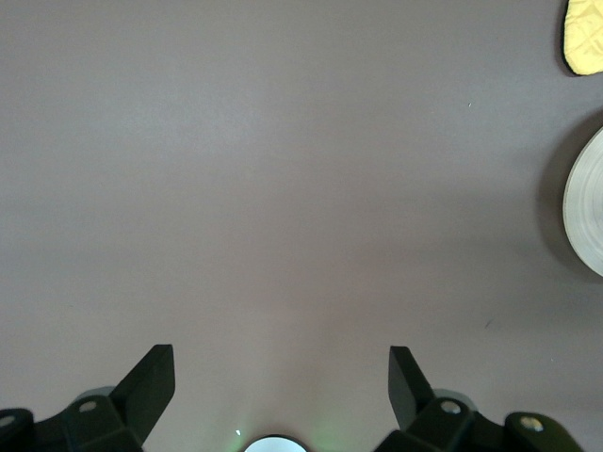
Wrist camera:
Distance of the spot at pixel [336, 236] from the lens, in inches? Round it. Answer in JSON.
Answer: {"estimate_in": 25}
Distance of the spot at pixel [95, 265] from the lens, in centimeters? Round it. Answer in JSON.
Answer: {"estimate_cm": 66}
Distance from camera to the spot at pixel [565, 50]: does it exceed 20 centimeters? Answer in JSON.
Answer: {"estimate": true}
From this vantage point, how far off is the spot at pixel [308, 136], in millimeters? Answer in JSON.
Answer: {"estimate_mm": 591}
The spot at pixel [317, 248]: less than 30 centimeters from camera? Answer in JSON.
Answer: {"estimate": false}
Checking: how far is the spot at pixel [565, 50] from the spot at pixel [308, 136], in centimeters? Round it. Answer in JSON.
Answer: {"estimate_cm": 40}
